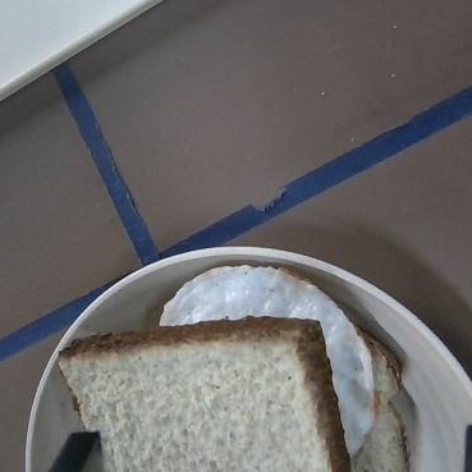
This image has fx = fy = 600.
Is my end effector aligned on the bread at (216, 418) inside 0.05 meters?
Yep.
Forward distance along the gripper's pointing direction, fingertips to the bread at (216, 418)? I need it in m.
~0.056 meters.
